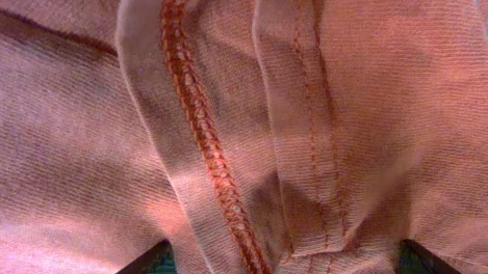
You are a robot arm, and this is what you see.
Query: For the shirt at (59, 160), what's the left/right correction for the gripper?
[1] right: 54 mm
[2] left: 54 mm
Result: 2
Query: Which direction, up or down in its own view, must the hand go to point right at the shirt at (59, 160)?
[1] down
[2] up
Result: 2
